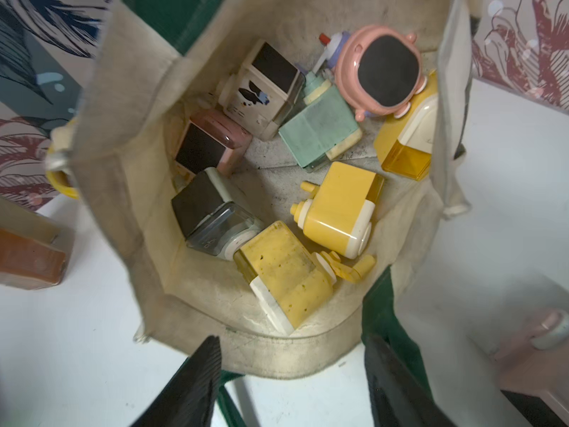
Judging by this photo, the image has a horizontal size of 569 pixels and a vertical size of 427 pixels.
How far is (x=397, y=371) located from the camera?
0.238 feet

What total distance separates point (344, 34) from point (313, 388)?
0.993 feet

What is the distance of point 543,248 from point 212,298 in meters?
0.337

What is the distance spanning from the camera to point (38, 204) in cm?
42.4

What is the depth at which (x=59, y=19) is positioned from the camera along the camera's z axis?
32.2 centimetres

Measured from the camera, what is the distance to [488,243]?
25.0 cm

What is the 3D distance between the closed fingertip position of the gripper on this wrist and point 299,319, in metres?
0.122

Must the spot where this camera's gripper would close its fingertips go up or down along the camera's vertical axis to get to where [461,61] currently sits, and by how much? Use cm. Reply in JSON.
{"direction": "up", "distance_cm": 11.0}

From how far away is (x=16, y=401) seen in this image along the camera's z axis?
25.4cm

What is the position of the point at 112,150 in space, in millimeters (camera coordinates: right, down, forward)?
(-89, -31, 128)

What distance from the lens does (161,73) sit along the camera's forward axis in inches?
4.77

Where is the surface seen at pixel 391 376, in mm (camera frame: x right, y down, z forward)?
(32, 45, 71)

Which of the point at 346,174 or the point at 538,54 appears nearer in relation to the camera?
the point at 346,174

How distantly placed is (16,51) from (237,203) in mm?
362

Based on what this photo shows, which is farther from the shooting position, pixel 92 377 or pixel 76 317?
pixel 76 317

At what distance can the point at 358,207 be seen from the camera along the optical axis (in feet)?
0.778

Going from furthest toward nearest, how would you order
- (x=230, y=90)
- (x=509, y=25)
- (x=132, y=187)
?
(x=509, y=25) > (x=230, y=90) > (x=132, y=187)

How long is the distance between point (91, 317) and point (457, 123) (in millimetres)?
378

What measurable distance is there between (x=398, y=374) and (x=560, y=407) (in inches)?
6.90

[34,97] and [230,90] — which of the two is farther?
[34,97]

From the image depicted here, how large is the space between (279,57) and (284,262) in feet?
0.618

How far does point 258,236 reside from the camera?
0.239 meters

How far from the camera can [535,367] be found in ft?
0.552

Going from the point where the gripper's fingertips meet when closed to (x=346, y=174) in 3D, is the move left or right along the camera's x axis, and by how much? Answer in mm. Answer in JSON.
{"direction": "right", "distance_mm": 63}

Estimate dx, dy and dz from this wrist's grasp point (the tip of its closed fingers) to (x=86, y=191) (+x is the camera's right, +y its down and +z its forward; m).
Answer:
(-0.098, -0.059, 0.021)

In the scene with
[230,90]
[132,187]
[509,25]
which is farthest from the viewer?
[509,25]

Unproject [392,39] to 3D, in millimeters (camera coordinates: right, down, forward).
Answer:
(88, -132, 190)
